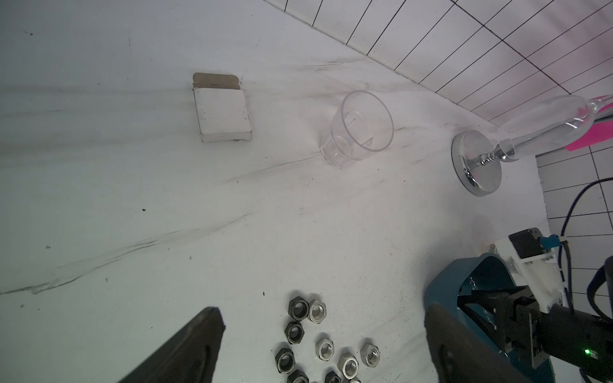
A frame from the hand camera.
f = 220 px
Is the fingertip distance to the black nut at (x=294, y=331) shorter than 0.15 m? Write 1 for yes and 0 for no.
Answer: 0
